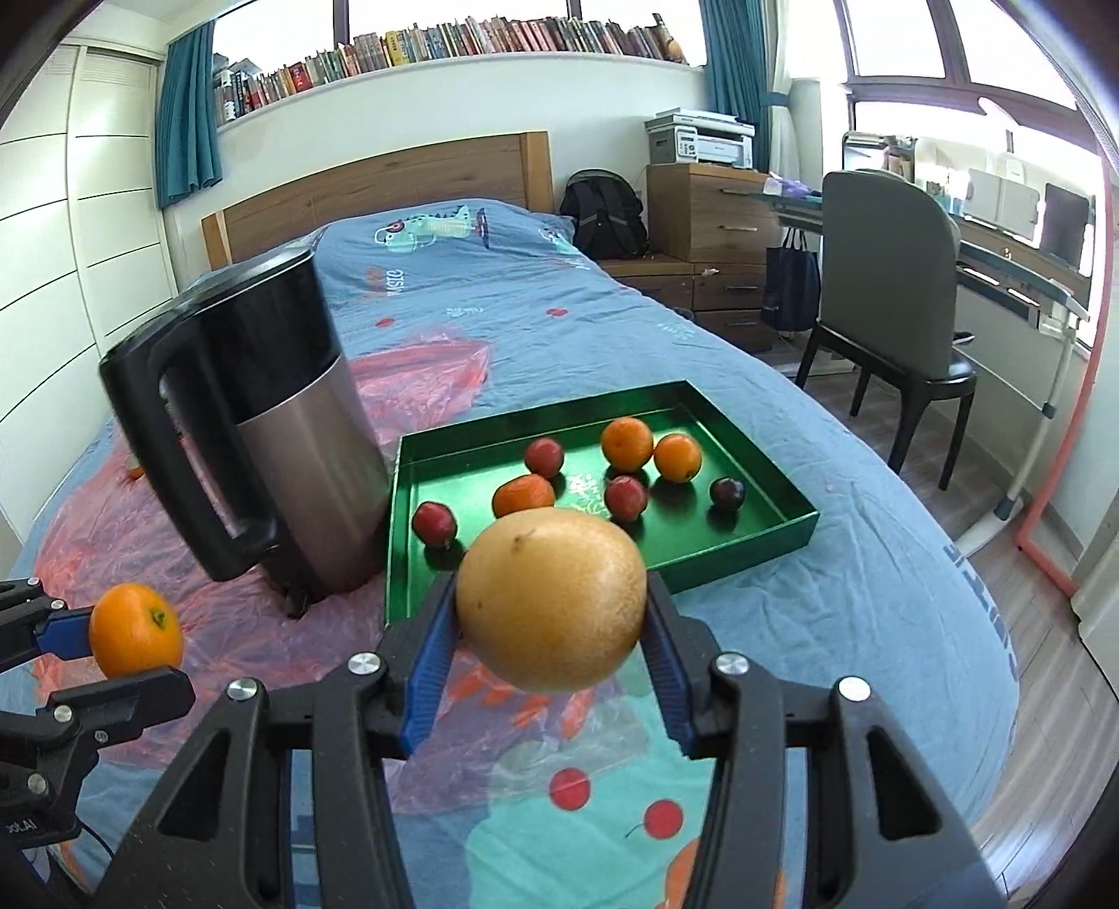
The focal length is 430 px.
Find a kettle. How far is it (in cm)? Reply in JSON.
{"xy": [246, 361], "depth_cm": 18.8}
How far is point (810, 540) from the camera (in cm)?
27.2
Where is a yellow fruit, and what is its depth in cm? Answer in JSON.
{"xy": [550, 594], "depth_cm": 9.2}
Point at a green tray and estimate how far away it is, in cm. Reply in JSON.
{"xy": [456, 465], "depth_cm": 40.1}
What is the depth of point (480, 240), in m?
1.20
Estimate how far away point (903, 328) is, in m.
0.68
